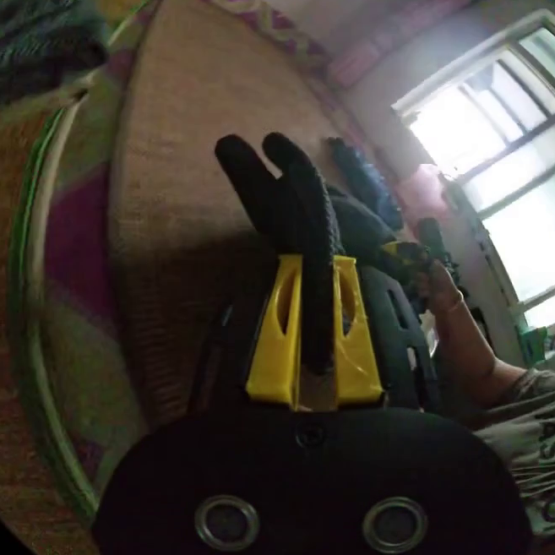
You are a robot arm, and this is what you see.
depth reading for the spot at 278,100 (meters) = 0.624
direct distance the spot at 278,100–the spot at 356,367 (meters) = 0.802
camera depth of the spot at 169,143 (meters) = 0.293
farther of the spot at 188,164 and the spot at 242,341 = spot at 188,164
